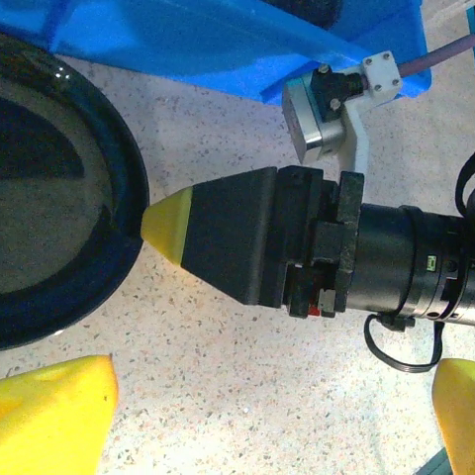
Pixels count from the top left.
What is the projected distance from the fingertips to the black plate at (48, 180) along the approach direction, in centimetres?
12.3
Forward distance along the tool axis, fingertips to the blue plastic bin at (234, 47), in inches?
7.0
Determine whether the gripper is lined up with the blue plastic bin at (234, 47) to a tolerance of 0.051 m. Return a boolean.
false
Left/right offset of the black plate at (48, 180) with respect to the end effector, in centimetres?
left: 11.9
